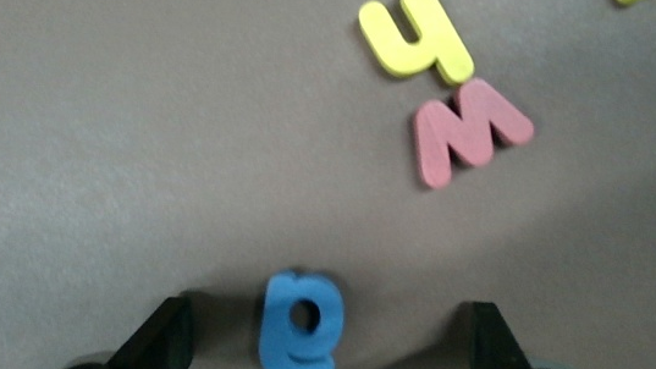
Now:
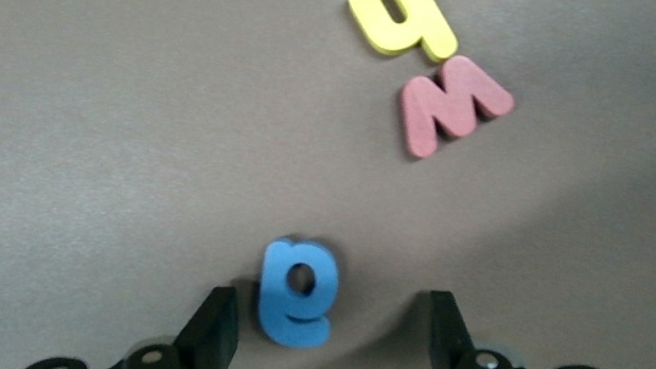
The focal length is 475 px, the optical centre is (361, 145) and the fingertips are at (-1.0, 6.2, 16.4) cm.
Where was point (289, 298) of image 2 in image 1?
[292, 337]
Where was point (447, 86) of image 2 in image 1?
[463, 111]
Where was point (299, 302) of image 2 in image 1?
[303, 341]
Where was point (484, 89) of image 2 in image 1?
[502, 115]
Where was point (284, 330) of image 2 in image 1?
out of view
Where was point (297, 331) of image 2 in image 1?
out of view
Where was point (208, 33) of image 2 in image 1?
[209, 52]
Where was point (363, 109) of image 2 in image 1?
[372, 134]
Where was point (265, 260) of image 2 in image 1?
[267, 296]
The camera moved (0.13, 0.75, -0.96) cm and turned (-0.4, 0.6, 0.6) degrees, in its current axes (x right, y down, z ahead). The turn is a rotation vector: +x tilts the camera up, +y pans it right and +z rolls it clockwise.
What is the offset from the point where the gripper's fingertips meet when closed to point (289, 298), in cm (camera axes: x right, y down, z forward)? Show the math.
In image 1: (292, 337)
Lens distortion: small
With the camera's turn undone = (292, 337) rotated by (0.4, -0.6, -0.6) degrees = (289, 334)
Parallax in y = 334 − 298 = 36 px
Pixels from centre = 334 − 145 = 189 px
Depth = (focal length × move down − pixels from centre × move ahead) / parallax = (475 × 0.75 − 189 × (-0.96)) / 36 = (356.25 − (-181.44)) / 36 = 537.69 / 36 = 14.9 cm
Right of the camera = (x − centre x) × depth / focal length = (289 − 361) × 14.9 / 475 = -2.3 cm
Down from the camera = (y − centre y) × depth / focal length = (298 − 145) × 14.9 / 475 = 4.8 cm
From the fingertips = (right, down, depth) − fingertips = (-2.3, 4.8, 14.9) − (-1.0, 6.2, 16.4) = (-1.3, -1.4, -1.5) cm
Would closing now pinch that exact spot? maybe
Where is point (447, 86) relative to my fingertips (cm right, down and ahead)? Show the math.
In image 1: (463, 111)
Lens distortion: small
With the camera's turn undone = (463, 111) rotated by (0.4, -0.6, -0.6) degrees = (457, 107)
Parallax in y = 107 − 86 = 21 px
Pixels from centre = 107 − 145 = -38 px
Depth = (focal length × move down − pixels from centre × move ahead) / parallax = (475 × 0.75 − (-38) × (-0.96)) / 21 = (356.25 − 36.48) / 21 = 319.77 / 21 = 15.2 cm
Right of the camera = (x − centre x) × depth / focal length = (447 − 361) × 15.2 / 475 = 2.8 cm
Down from the camera = (y − centre y) × depth / focal length = (86 − 145) × 15.2 / 475 = -1.9 cm
From the fingertips = (right, down, depth) − fingertips = (2.8, -1.9, 15.2) − (-1.0, 6.2, 16.4) = (3.8, -8.1, -1.2) cm
Would closing now pinch that exact spot? no
